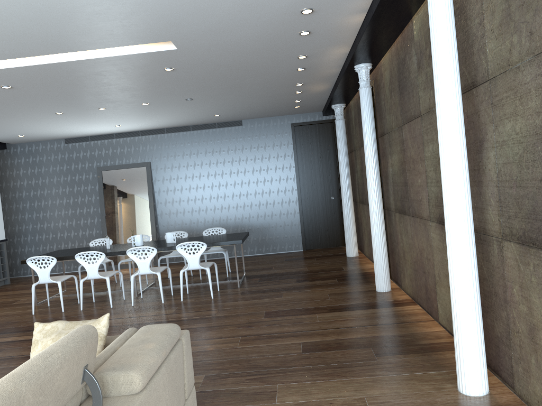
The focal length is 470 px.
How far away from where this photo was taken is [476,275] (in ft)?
9.92

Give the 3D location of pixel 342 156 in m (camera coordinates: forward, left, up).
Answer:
(8.85, -1.35, 0.87)

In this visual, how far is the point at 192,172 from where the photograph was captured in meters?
10.4

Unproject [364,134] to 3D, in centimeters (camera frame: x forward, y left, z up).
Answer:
(596, -119, 88)

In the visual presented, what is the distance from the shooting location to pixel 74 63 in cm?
501

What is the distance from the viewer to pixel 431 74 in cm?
402

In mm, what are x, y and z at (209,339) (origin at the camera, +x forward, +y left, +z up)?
(4737, 622, -1381)

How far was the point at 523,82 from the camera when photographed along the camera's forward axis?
253 cm

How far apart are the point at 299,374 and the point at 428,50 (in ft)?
9.53

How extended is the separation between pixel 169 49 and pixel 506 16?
3317 mm

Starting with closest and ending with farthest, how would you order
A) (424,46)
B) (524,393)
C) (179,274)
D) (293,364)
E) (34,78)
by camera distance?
(524,393) → (293,364) → (424,46) → (34,78) → (179,274)

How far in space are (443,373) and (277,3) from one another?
3.19 metres

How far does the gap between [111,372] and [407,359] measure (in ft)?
8.03

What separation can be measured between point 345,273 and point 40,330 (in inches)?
203

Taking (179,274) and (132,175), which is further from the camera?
(132,175)

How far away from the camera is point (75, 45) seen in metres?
4.46

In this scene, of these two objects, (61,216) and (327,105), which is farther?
(61,216)

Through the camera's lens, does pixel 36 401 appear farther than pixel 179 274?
No

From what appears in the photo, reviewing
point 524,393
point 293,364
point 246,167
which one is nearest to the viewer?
point 524,393

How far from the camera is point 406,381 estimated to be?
11.0ft

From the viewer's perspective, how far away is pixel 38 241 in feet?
34.7

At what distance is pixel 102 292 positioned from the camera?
25.3 ft

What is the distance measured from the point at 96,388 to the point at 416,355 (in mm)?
2676
